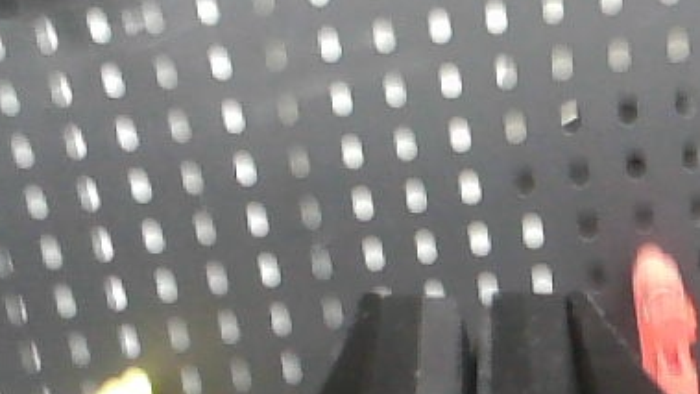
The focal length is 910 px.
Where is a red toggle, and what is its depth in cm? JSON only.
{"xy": [667, 322], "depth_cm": 24.5}
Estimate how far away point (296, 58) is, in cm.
25.9
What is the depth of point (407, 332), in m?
0.101
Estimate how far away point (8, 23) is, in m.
0.263
